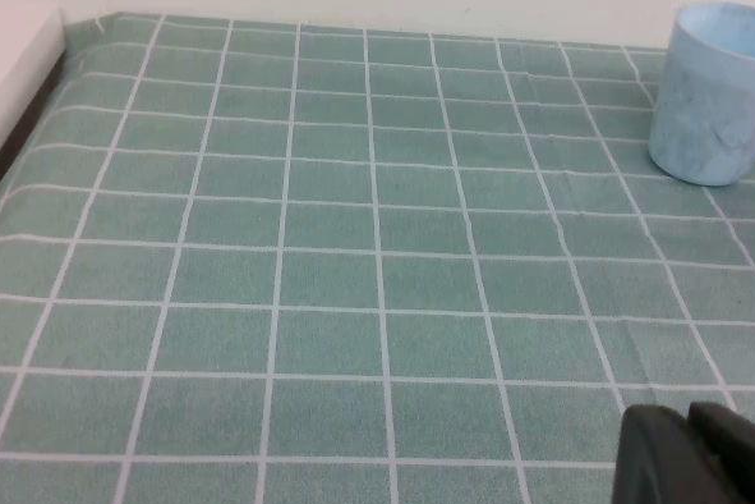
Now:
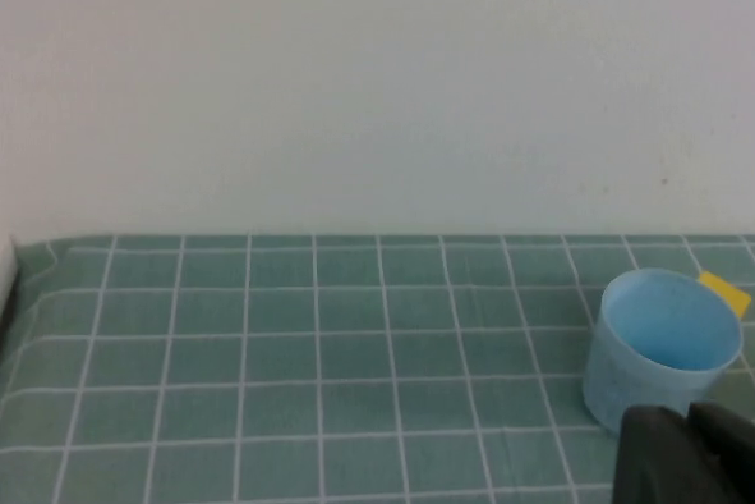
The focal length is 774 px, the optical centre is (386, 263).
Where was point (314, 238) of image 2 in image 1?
[365, 30]
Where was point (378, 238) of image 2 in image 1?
[431, 35]
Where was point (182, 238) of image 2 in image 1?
[230, 21]
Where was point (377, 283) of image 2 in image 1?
[429, 64]
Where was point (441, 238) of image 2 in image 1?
[495, 38]
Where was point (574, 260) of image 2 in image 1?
[634, 62]
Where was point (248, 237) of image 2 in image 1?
[297, 25]
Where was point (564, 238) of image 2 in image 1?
[623, 47]
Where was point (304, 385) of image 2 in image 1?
[355, 128]
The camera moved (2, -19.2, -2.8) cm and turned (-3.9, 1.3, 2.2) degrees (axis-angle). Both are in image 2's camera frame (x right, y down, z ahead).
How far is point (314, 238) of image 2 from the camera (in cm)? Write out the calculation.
In image 1: (365, 30)
Lens distortion: small
Without the rotation = (365, 30) rotated by (3.9, -1.3, -2.2) degrees = (337, -28)
Parallax in y = -28 - 238 = -266 px
Pixels from centre = -28 - 263 = -291 px
Depth = (focal length * move down - pixels from centre * move ahead) / parallax = (774 * (-19.2) - (-291) * (-2.8)) / (-266) = (-14860.8 - 814.8) / (-266) = -15675.6 / (-266) = 58.9 cm
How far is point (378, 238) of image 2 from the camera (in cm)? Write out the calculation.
In image 1: (431, 35)
Lens distortion: small
Without the rotation = (431, 35) rotated by (3.9, -1.3, -2.2) degrees = (404, -25)
Parallax in y = -25 - 238 = -263 px
Pixels from centre = -25 - 263 = -288 px
Depth = (focal length * move down - pixels from centre * move ahead) / parallax = (774 * (-19.2) - (-288) * (-2.8)) / (-263) = (-14860.8 - 806.4) / (-263) = -15667.2 / (-263) = 59.6 cm
